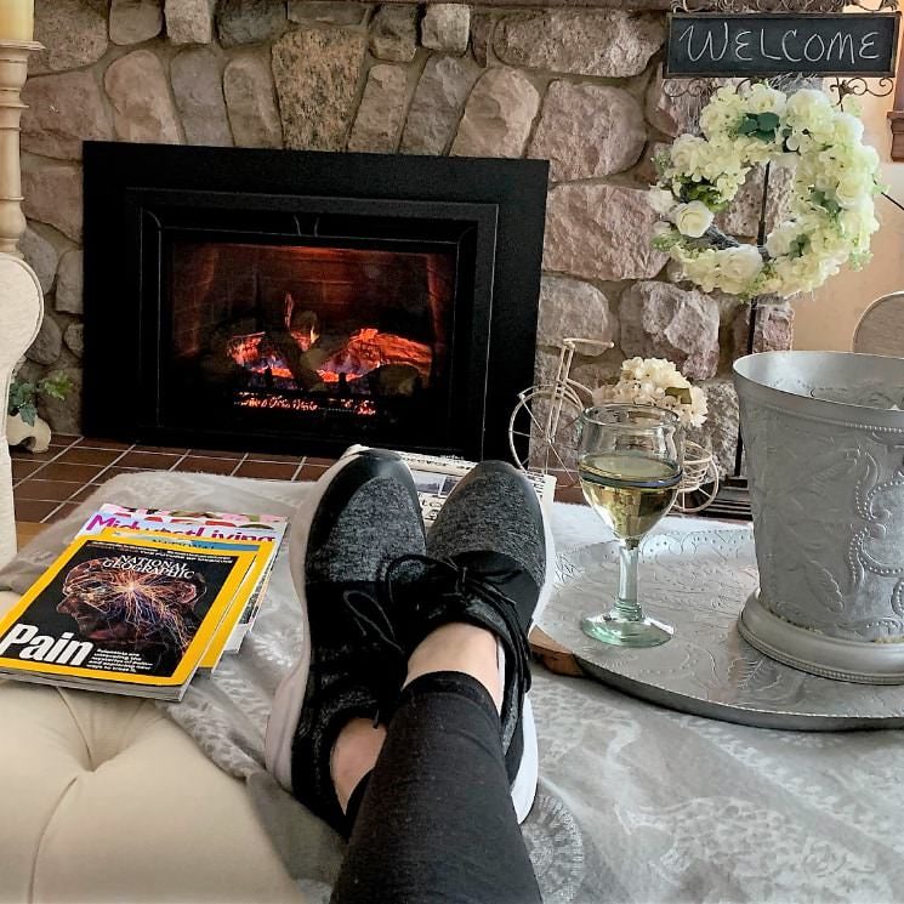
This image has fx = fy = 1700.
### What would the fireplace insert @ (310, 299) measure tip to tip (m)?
I'd say 0.88 m.

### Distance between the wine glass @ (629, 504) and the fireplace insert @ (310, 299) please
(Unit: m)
1.97 m

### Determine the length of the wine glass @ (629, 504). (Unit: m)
Maybe 0.21 m.

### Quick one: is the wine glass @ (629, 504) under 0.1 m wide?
yes

